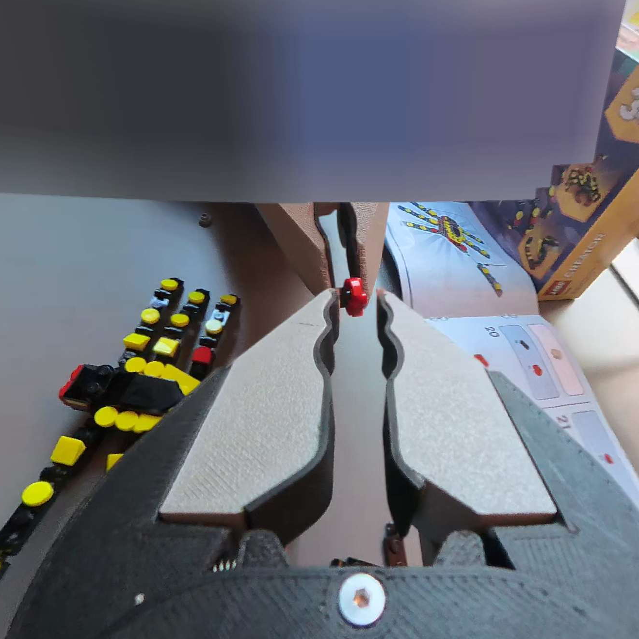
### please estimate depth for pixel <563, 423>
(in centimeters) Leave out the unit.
20.6

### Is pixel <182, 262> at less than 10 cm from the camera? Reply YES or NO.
NO

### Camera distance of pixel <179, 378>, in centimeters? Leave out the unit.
17.7

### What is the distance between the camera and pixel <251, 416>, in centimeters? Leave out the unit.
8.3

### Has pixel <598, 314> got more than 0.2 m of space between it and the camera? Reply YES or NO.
YES

